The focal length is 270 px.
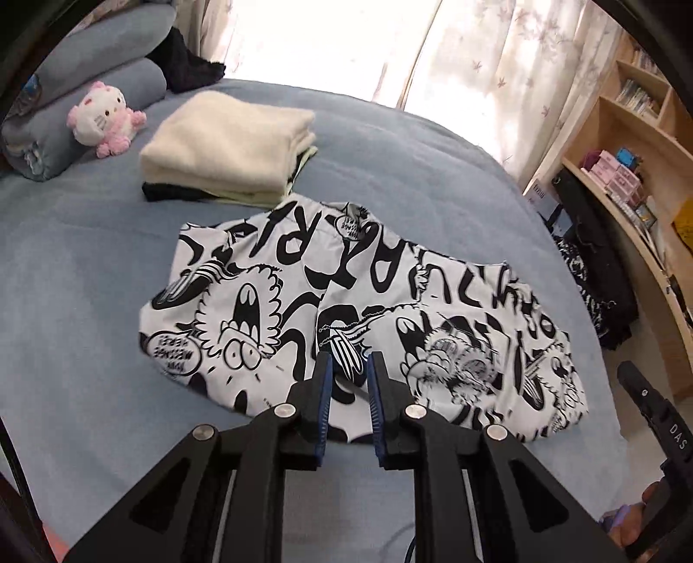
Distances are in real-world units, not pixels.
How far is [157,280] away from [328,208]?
10.25 inches

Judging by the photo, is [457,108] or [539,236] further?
[457,108]

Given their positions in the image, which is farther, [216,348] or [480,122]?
[480,122]

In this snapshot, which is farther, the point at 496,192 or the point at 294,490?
the point at 496,192

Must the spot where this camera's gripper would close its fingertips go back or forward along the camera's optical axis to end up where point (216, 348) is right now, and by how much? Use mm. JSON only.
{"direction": "forward", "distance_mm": 98}

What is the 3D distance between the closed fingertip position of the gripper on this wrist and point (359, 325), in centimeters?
17.5

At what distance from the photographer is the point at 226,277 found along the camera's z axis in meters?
0.29

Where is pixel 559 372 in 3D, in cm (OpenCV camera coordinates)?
(37.0, 13.8, 34.7)

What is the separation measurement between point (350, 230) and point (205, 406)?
0.964 feet

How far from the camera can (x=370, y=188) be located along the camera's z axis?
1.739 ft

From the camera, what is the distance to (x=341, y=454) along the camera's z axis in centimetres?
21.9

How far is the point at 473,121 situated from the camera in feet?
3.47

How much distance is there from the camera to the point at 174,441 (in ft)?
0.60

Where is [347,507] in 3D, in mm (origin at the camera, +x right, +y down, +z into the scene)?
(0, 194, 188)

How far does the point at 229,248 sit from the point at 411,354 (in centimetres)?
24.0

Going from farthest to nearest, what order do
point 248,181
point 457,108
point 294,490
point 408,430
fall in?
1. point 457,108
2. point 248,181
3. point 294,490
4. point 408,430

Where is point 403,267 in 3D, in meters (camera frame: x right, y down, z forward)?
(0.076, -0.034, 0.358)

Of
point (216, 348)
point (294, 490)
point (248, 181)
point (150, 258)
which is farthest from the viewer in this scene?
point (248, 181)

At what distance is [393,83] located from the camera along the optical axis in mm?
922

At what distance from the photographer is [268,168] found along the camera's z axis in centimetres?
37.2

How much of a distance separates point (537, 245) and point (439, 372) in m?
0.64

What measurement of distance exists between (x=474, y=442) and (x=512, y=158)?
4.956ft

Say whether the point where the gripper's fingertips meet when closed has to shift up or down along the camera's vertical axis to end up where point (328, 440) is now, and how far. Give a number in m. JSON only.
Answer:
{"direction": "down", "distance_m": 0.103}

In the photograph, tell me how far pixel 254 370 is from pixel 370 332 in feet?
0.43

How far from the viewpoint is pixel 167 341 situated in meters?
0.20

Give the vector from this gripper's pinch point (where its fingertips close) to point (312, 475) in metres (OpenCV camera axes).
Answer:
(-0.031, 0.130, 0.072)

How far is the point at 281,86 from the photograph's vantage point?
907 mm
